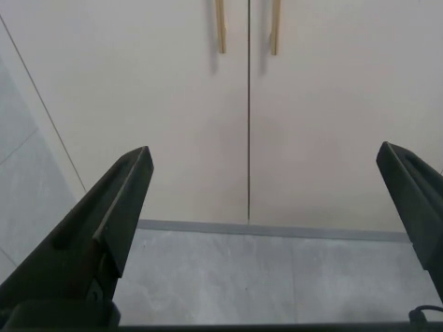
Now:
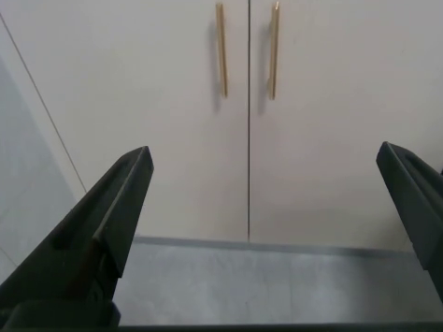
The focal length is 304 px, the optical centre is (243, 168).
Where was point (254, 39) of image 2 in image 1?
out of view
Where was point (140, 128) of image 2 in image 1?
[131, 94]
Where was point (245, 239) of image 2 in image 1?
[245, 222]
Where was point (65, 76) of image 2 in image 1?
[48, 33]
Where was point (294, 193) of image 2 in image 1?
[298, 168]
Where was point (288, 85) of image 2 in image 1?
[292, 41]
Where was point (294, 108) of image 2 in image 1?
[299, 68]
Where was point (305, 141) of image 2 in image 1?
[309, 107]
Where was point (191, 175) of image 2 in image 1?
[186, 148]
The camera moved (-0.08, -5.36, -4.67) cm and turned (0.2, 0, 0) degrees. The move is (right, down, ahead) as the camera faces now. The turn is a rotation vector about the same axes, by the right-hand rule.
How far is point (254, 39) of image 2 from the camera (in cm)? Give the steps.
Match in image 1: out of view, so can't triangulate
Depth by eye: about 46.0 cm
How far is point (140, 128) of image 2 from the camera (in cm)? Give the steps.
Match in image 1: (131, 94)
Lens distortion: small
With the camera's turn undone = (131, 94) rotated by (-0.2, 0, 0) degrees = (131, 95)
Shift in y = 95 - 128 = -33 px
Pixels from centre = 95 - 168 = -73 px
Depth = (focal length * move down - pixels from centre * move ahead) / shift = (304 * (-5.36) - (-73) * (-4.67)) / (-33) = (-1629.44 - 340.91) / (-33) = -1970.35 / (-33) = 59.7 cm
